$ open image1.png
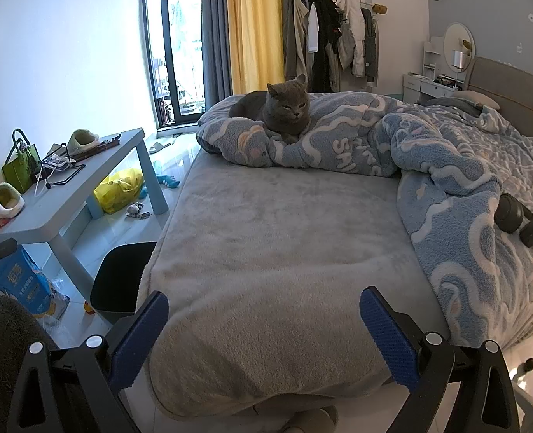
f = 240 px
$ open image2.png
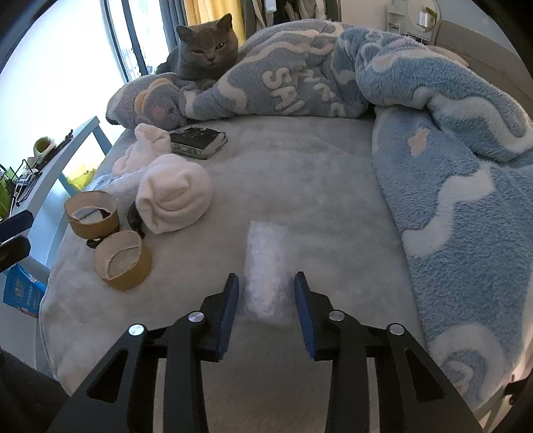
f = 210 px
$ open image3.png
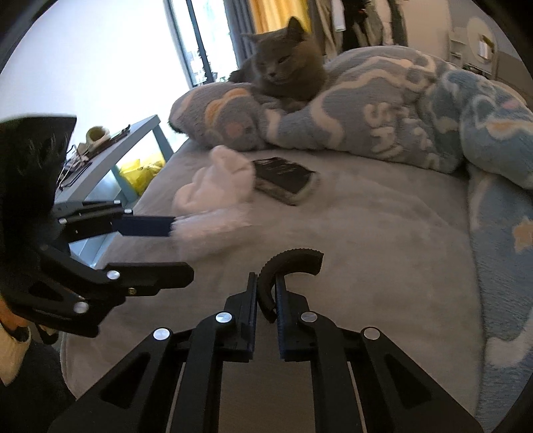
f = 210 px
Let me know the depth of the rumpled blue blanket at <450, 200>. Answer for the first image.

28 centimeters

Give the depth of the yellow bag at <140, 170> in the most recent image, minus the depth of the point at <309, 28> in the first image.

-37 centimeters

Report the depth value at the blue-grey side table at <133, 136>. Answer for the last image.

60 centimeters

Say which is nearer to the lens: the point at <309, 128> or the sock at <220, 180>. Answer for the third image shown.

The sock at <220, 180>

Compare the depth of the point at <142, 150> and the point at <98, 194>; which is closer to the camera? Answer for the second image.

The point at <98, 194>

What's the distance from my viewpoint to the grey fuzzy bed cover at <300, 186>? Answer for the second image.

18 centimeters

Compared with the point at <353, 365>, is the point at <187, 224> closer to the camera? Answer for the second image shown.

No

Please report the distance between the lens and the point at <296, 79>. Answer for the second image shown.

26 centimeters

